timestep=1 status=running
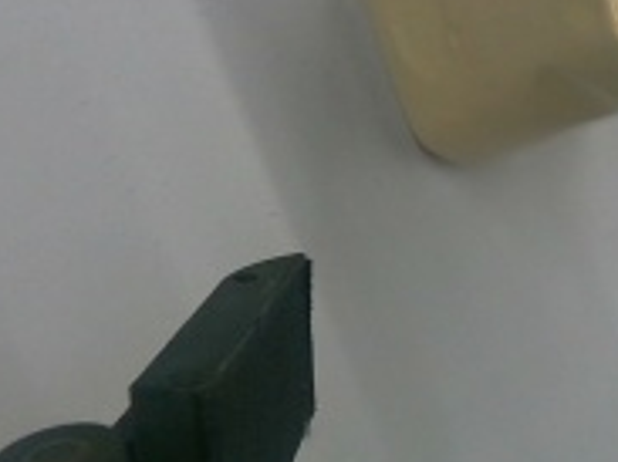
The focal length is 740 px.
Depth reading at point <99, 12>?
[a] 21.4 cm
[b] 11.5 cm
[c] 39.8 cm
[a] 21.4 cm
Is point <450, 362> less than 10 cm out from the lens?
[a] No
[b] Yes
[a] No
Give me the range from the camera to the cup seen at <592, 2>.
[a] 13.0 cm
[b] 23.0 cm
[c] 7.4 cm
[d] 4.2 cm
[a] 13.0 cm
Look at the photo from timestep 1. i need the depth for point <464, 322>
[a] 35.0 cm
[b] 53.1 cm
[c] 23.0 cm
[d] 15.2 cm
[c] 23.0 cm
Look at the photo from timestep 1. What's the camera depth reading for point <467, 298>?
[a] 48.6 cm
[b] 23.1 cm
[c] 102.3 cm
[b] 23.1 cm
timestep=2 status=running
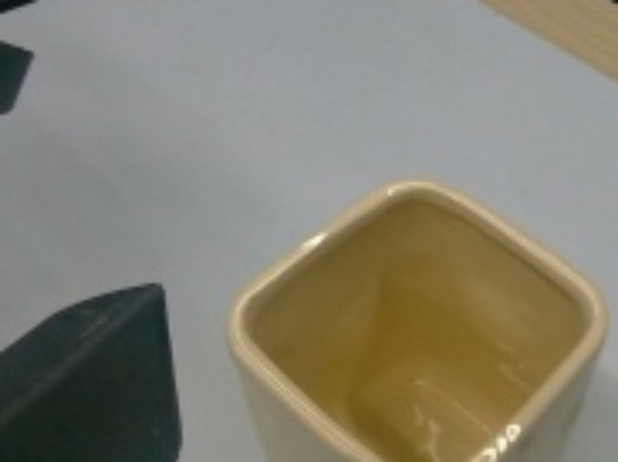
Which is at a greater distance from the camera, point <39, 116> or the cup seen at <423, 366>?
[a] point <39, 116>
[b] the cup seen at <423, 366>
[a] point <39, 116>
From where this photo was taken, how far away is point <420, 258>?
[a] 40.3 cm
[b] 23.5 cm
[b] 23.5 cm
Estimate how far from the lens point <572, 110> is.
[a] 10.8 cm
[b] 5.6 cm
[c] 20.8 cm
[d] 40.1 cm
[d] 40.1 cm
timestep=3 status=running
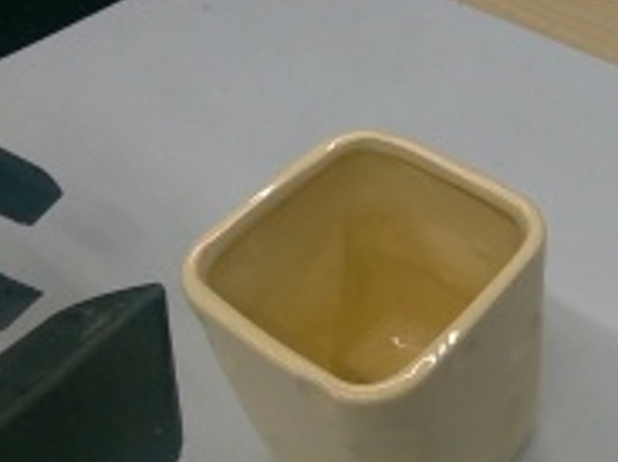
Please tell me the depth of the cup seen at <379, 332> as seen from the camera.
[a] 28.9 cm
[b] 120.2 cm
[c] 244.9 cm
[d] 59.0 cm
[a] 28.9 cm
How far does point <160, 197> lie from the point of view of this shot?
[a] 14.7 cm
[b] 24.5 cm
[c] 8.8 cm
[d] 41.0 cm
[d] 41.0 cm
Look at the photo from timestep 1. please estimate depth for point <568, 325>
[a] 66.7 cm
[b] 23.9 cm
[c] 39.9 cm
[b] 23.9 cm
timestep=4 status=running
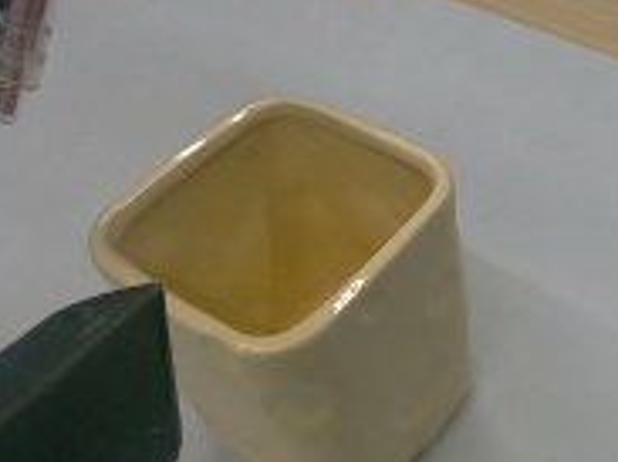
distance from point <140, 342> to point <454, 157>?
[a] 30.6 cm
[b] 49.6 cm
[a] 30.6 cm
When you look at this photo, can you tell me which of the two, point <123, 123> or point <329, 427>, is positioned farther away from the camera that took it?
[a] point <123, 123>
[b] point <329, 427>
[a] point <123, 123>
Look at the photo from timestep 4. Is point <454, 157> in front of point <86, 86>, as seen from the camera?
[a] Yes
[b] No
[a] Yes
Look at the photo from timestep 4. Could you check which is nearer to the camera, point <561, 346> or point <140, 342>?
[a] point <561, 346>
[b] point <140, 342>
[b] point <140, 342>
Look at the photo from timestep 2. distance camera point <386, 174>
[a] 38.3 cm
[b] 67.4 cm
[a] 38.3 cm
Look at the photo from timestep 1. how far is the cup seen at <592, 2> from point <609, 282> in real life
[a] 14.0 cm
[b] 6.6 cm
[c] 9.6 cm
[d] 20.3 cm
[a] 14.0 cm
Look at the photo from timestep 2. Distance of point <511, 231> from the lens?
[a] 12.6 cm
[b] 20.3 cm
[b] 20.3 cm
